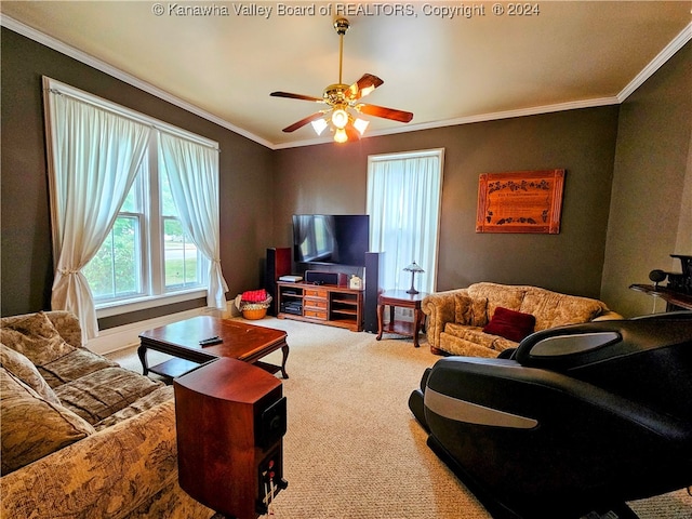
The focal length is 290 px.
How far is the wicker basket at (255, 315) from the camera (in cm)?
440.2
